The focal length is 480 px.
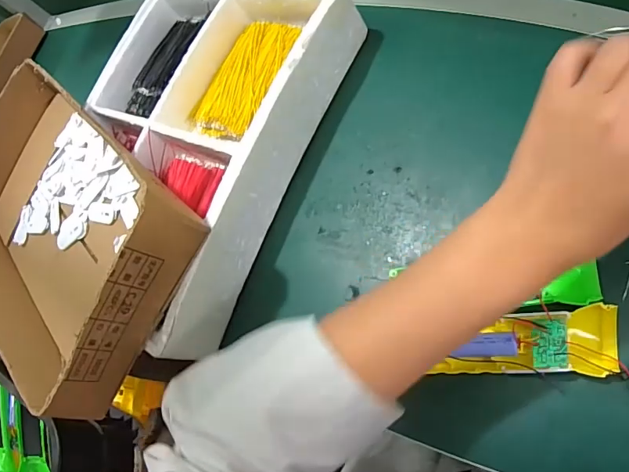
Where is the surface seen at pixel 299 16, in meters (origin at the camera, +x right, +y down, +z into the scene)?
(-0.024, -0.233, 0.475)

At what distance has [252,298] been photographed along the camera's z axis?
45.0 cm

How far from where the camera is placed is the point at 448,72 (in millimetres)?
416

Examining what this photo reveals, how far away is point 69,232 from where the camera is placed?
47.6 centimetres

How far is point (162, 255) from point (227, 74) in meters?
0.228

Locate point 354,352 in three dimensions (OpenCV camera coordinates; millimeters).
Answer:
(19, 57, 231)

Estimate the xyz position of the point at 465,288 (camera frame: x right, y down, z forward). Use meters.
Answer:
(0.070, 0.024, 0.214)

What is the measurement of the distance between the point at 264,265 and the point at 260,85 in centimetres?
17.9

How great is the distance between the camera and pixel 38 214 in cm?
52.0

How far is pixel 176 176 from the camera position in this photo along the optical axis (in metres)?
0.428

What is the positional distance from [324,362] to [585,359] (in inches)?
7.55

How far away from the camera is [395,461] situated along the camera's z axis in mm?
493

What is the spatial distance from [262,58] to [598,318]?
39.9 cm

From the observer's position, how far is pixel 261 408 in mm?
234

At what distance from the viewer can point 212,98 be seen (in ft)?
1.627

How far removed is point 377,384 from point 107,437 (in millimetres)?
351

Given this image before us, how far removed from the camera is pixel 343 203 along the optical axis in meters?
0.435
